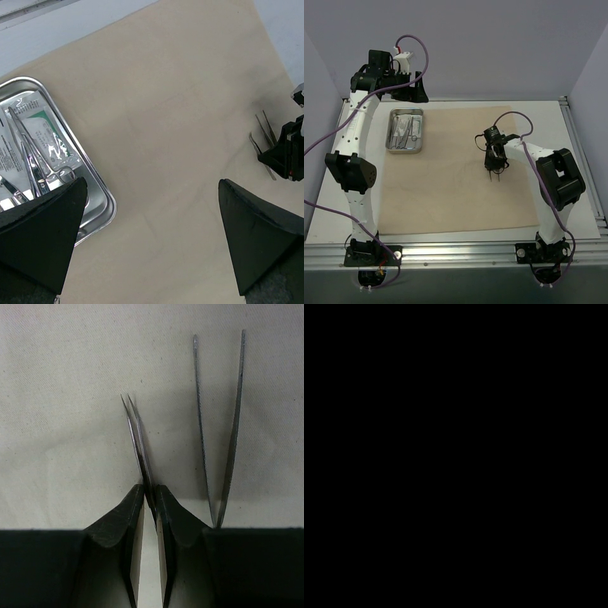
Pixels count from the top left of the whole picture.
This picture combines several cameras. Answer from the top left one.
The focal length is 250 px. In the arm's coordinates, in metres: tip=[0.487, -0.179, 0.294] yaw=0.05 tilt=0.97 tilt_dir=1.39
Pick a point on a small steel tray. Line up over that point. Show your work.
Small steel tray: at (107, 193)
Where the gripper would land: (107, 172)
Gap right in the image ~ -0.003 m
Gap up in the image ~ -0.031 m
Image right, in the arm's axes = (cos(yaw), sin(yaw)) = (cos(0.05), sin(0.05)) = (0.999, 0.050)
Image up, in the arm's axes = (-sin(yaw), cos(yaw)) = (-0.050, 0.999)
Move = gap right * image right + gap up * image up = -0.003 * (0.999, 0.050) + (-0.031) * (-0.050, 0.999) = (-0.001, -0.031) m
Target = tip + move = (0.487, -0.179) + (-0.001, -0.031) = (0.486, -0.210) m
Length of the move = sqrt((-0.001)**2 + (-0.031)**2) = 0.031 m
Lined up before the move (within 0.02 m)? 0.031 >= 0.02, so no
